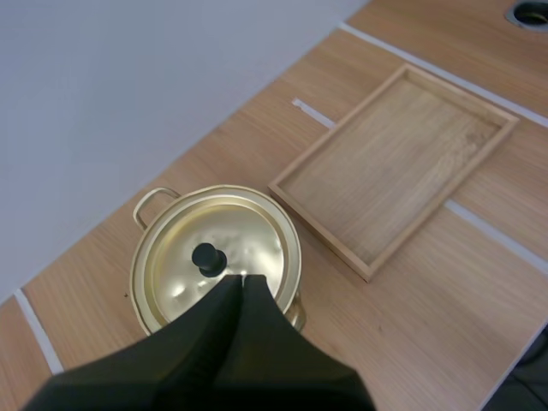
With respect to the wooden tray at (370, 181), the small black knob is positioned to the left in the frame.
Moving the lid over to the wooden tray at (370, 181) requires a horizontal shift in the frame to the right.
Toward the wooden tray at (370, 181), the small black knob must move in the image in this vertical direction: up.
